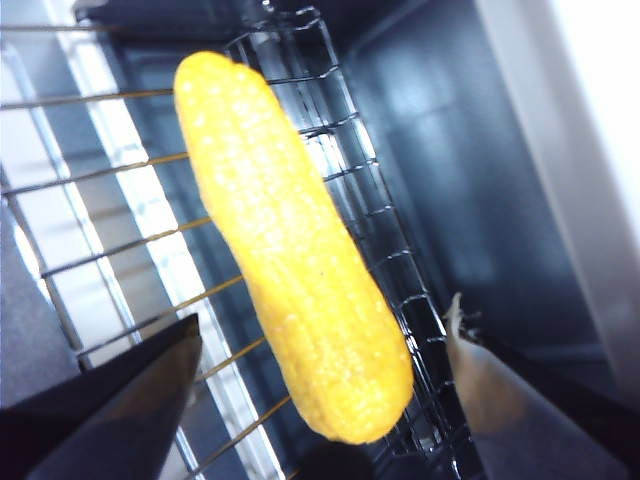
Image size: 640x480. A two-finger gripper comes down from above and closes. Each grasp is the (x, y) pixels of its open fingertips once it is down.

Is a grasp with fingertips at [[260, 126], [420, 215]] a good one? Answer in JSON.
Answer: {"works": false, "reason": "finger_hits_object"}

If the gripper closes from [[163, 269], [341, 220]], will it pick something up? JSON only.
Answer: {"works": true}

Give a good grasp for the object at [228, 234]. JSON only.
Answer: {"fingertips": [[167, 282], [337, 199]]}

